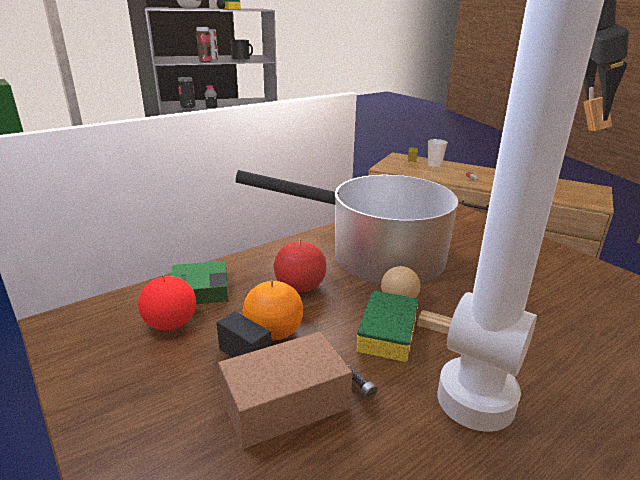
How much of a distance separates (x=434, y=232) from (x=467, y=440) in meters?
0.315

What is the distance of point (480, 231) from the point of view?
3.002 ft

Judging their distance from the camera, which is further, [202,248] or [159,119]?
[202,248]

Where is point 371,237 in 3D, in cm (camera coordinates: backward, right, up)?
(-70.9, 7.8, 0.4)

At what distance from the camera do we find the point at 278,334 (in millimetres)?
585

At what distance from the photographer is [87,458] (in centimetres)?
45.4

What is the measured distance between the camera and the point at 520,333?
43.8cm

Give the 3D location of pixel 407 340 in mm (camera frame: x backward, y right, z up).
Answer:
(-568, 107, -122)

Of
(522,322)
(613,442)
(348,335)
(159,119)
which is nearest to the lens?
(522,322)

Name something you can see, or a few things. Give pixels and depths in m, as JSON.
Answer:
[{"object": "bolt", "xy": [365, 387], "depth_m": 0.519}, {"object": "block", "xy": [434, 321], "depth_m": 0.632}]

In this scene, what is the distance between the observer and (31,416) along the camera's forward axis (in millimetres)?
1439

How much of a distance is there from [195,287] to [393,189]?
15.95 inches

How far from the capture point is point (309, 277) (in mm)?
677

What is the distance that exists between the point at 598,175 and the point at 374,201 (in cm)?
335.4

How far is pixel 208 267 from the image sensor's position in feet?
2.377

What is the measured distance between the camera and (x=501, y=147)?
0.383 metres

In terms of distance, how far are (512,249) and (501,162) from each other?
0.076m

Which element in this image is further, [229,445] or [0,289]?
[0,289]
